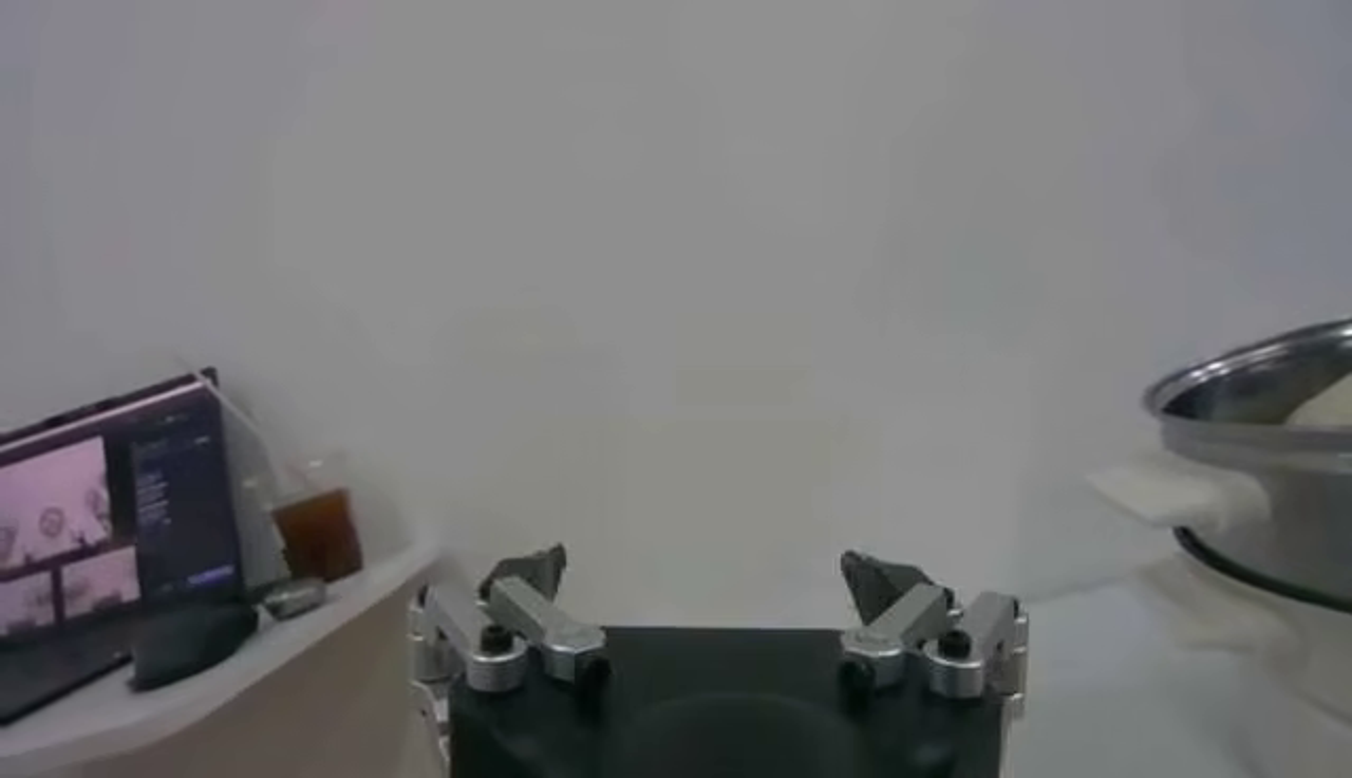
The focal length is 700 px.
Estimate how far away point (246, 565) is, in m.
0.708
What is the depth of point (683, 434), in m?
0.674
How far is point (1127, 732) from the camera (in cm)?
42.1
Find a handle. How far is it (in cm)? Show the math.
Pixel: (1171, 489)
Endpoints: (1098, 472), (1266, 517)
Size in the image = √((1266 - 1098)² + (517 - 472)²) = 174 px
Real size ≈ 7.6 cm
Distance from the camera = focal length × real size / size in the image = 700 × 7.6 / 174 = 30.6 cm
